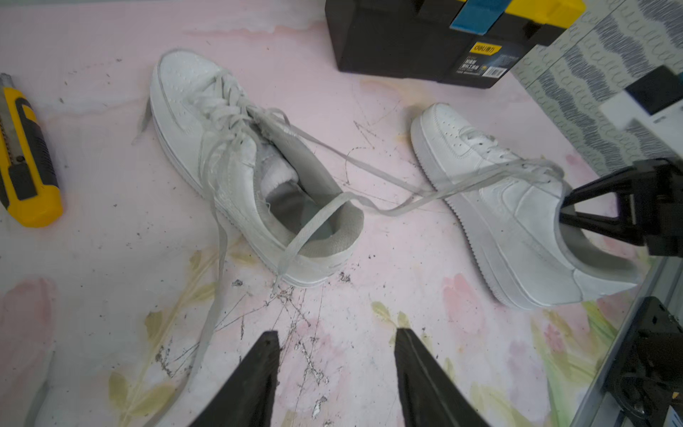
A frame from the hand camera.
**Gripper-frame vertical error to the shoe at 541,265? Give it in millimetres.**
down 74mm

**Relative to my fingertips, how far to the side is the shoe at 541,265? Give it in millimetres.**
right 212mm

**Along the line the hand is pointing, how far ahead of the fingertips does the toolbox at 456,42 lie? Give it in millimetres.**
372mm

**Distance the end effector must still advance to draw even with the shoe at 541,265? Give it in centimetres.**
13.3cm

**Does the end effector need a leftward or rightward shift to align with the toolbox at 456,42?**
right

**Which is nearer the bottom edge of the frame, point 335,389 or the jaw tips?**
point 335,389

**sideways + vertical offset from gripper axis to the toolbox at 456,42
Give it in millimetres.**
right 183mm; up 134mm

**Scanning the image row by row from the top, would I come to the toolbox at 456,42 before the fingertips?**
yes

